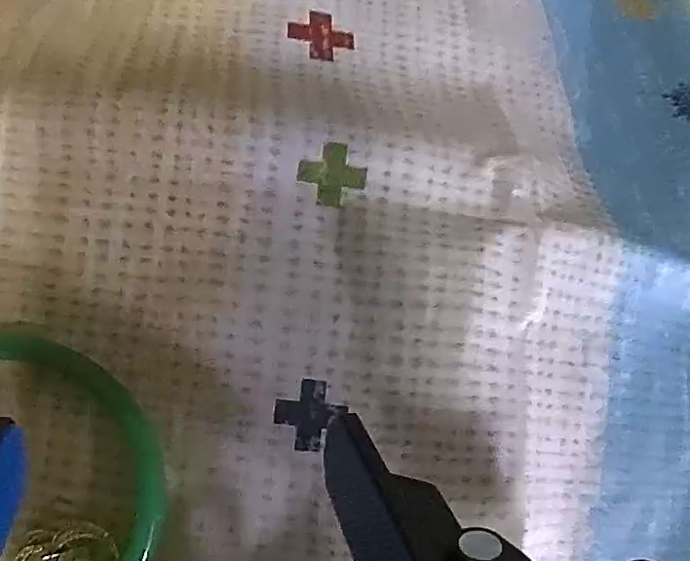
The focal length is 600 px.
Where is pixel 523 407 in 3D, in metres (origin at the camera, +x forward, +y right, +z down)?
(0.140, 0.045, 0.030)

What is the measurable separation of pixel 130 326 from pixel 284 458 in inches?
1.81

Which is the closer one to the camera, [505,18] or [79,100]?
[79,100]

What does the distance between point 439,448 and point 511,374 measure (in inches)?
1.00

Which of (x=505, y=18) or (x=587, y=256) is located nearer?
(x=587, y=256)

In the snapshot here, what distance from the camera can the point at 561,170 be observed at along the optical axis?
0.553ft

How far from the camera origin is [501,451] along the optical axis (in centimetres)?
13.6

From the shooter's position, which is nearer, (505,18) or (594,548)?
(594,548)

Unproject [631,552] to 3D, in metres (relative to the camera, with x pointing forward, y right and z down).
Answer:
(0.140, 0.083, 0.071)

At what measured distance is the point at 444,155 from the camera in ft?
0.494

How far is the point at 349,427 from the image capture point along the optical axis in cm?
10.7

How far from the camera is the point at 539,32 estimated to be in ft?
0.636

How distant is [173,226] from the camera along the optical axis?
0.136 meters

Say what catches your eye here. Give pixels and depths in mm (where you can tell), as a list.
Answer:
- green bangle (134, 418)
- woven cloth (383, 251): 143 mm

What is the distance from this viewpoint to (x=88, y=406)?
0.400 ft

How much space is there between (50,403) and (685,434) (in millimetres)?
174

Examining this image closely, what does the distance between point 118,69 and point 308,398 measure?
0.317 feet

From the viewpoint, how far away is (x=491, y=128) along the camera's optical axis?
167mm
